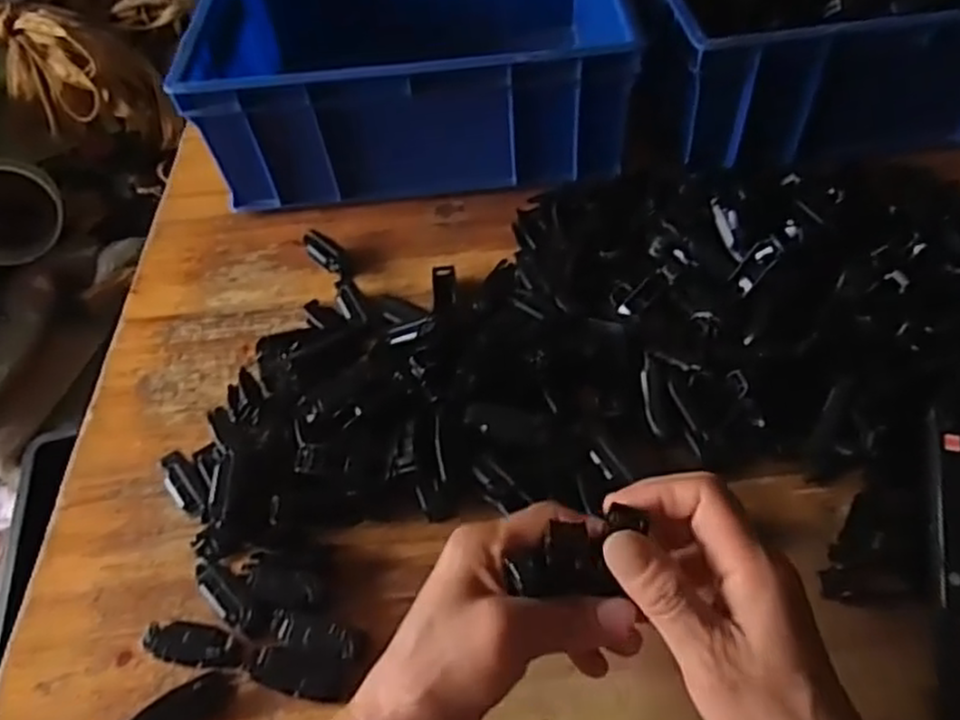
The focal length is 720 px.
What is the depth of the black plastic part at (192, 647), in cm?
36.7
